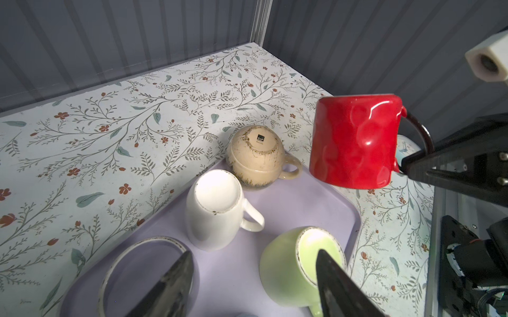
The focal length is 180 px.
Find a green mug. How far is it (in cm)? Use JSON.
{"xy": [288, 275], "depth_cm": 19.4}
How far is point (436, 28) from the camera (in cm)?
41.6
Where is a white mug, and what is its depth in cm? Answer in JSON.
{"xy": [217, 204], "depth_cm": 19.4}
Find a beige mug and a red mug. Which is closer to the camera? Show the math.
Beige mug: at (256, 155), depth ≈ 26.4 cm
Red mug: at (357, 122), depth ≈ 17.2 cm
Comparison: 17.2 < 26.4
Closer: red mug
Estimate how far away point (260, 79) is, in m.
0.55
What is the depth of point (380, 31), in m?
0.48
